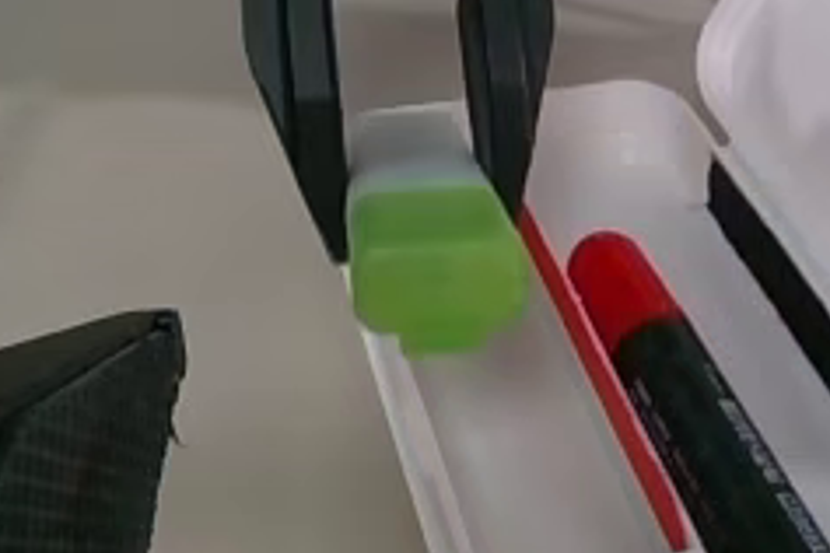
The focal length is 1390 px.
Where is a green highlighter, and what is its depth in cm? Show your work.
Pixel: (443, 274)
Opposite edges: (352, 237), (512, 227)
Span in pixels = √((512 − 352)² + (237 − 227)²) = 160 px
Real span ≈ 2.5 cm
Depth = focal length × real span / span in pixels = 1390 × 2.5 / 160 = 21.7 cm
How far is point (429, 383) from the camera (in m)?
0.269
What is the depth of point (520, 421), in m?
0.261
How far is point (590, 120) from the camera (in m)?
0.328
